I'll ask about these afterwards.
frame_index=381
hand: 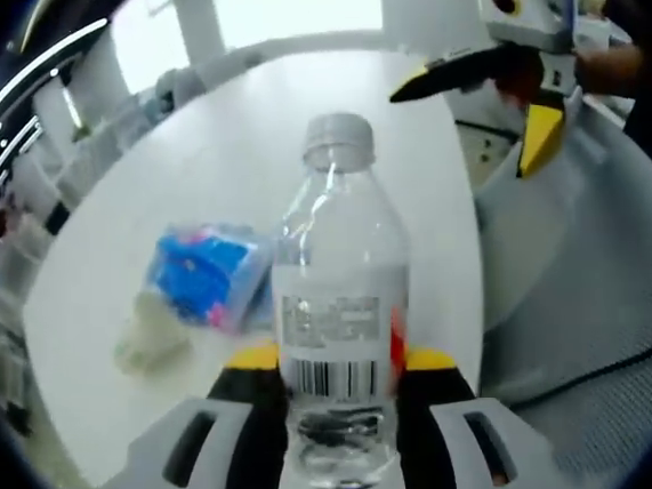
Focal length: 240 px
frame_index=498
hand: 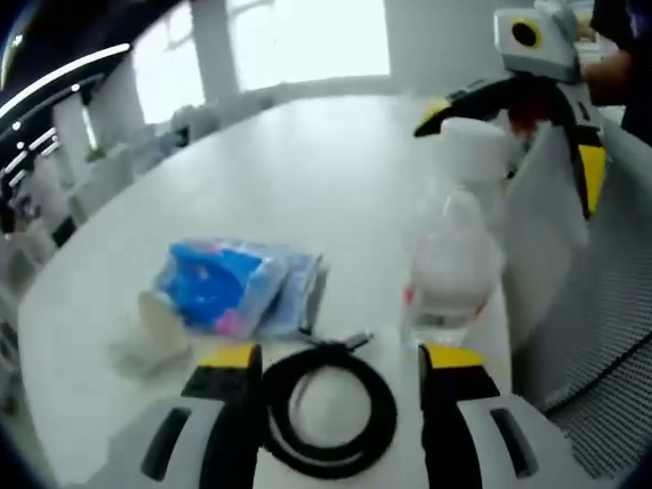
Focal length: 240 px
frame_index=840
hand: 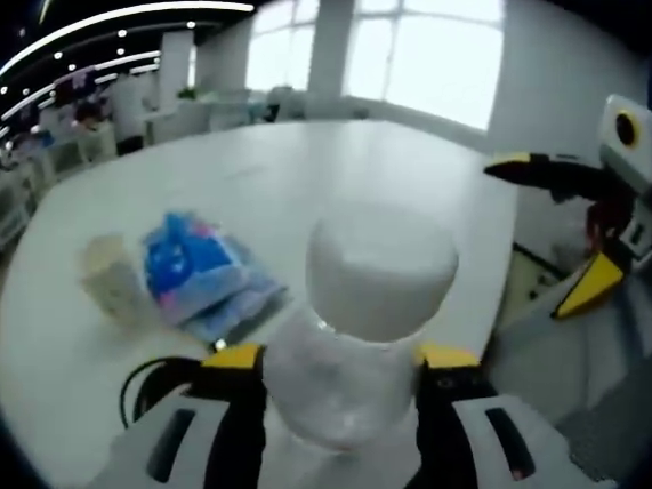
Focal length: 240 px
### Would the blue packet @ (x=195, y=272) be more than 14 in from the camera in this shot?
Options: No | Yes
No

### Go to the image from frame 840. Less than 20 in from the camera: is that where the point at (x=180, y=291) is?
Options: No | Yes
Yes

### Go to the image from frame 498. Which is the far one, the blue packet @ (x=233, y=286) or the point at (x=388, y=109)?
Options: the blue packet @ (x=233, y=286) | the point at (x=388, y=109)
the point at (x=388, y=109)

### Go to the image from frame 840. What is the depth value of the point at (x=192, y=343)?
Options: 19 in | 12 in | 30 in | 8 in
8 in

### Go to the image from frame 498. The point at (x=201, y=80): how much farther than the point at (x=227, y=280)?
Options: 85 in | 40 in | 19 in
85 in

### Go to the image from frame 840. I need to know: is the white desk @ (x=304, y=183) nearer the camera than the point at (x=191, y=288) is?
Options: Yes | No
No

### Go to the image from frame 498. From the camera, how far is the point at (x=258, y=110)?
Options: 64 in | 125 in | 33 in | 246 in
64 in

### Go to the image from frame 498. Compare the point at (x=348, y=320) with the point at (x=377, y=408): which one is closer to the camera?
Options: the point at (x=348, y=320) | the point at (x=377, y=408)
the point at (x=377, y=408)

